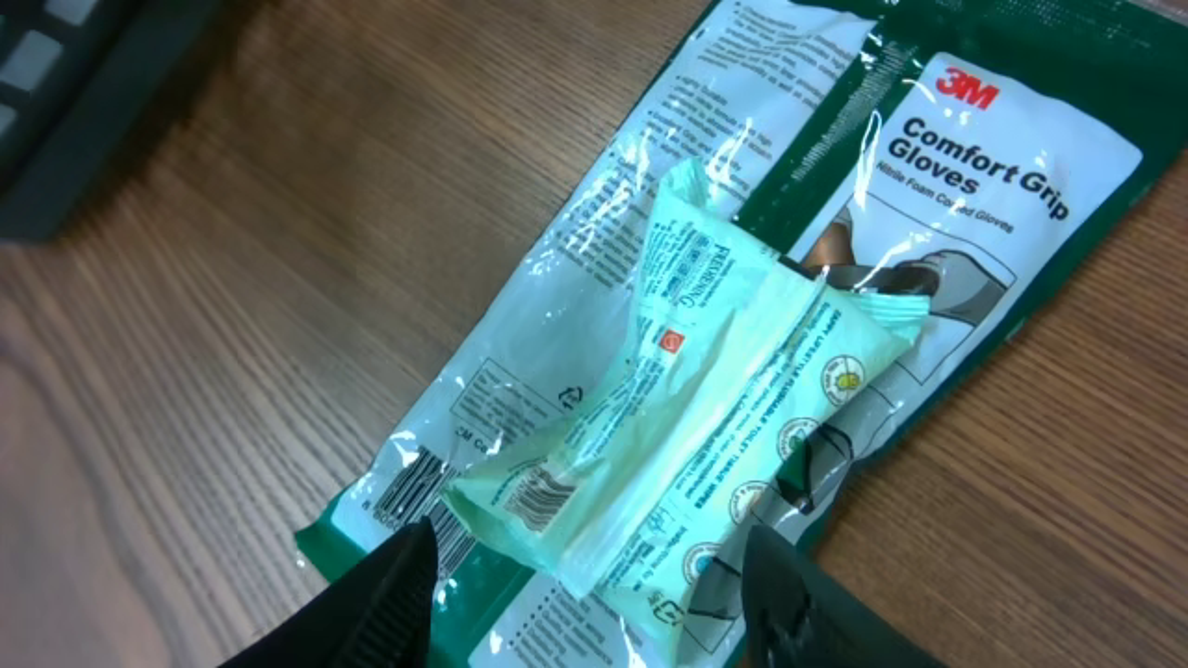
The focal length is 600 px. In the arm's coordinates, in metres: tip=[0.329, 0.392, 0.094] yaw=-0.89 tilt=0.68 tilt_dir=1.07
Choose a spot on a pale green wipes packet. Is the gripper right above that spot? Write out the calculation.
Pale green wipes packet: at (604, 501)
Where the gripper would land: (658, 515)
Error right in the image ≈ -0.015 m
Error up in the image ≈ 0.003 m
Image right, in the arm's axes = (cos(yaw), sin(yaw)) = (cos(-0.89), sin(-0.89)) = (0.629, -0.777)
Image up, in the arm's axes = (-sin(yaw), cos(yaw)) = (0.777, 0.629)
Move = error right × image right + error up × image up = -0.015 × (0.629, -0.777) + 0.003 × (0.777, 0.629) = (-0.007, 0.014) m
New position = tip + move = (0.329, 0.392) + (-0.007, 0.014) = (0.322, 0.406) m
Distance to move = √((-0.007)² + 0.014²) = 0.016 m
Lined up (within 0.02 m)? 0.016 < 0.02, so yes
